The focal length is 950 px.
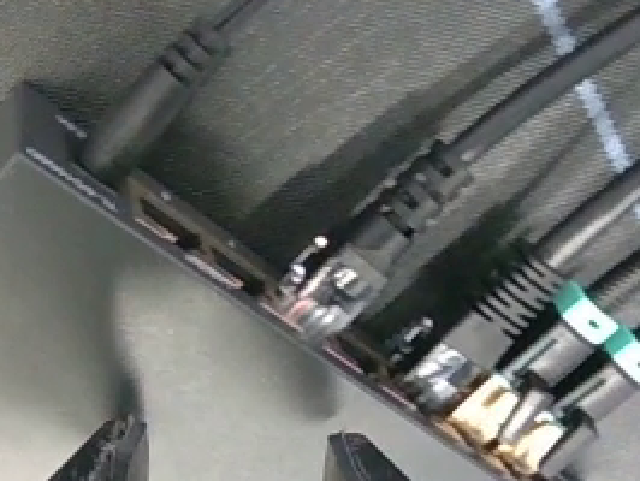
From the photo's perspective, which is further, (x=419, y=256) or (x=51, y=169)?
(x=419, y=256)

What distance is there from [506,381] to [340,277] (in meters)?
0.041

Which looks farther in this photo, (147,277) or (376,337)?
(376,337)

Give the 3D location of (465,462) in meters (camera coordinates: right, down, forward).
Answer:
(0.027, 0.041, 0.172)

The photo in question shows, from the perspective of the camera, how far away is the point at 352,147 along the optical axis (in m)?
0.161

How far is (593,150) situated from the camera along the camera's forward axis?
17.3 cm

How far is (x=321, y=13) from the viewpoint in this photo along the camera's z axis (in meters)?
0.148

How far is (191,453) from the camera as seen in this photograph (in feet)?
0.507

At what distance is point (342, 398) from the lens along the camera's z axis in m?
0.156

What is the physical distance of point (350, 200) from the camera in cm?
16.6

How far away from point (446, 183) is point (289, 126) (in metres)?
0.027

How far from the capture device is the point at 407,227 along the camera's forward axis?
0.513 ft

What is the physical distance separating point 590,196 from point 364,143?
0.152ft

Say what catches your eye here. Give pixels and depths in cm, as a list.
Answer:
- switch port [203, 246]: 14.8 cm

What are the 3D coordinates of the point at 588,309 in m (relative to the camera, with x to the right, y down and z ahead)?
(0.047, 0.012, 0.171)

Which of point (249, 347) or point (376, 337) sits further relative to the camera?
point (376, 337)

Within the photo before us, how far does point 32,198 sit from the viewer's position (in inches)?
4.95

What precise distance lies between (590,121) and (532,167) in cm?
1.2
